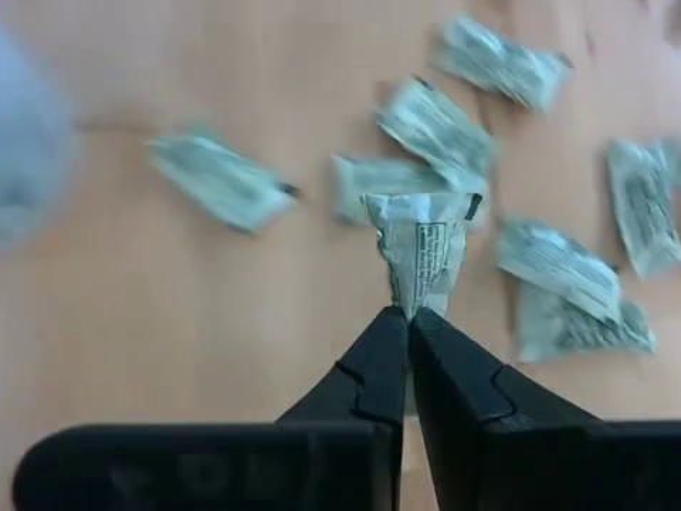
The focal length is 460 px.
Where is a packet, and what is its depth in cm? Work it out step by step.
Pixel: (510, 70)
Edges: (489, 92), (511, 41)
Apparent size = sqrt((511 - 489)^2 + (92 - 41)^2) = 56 px
Physical size: about 2.4 cm
Distance from the camera = focal length * physical size / apparent size = 460 * 2.4 / 56 = 19.7 cm
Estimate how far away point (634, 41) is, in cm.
20.7
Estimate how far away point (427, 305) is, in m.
0.107
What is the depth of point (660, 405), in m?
0.182
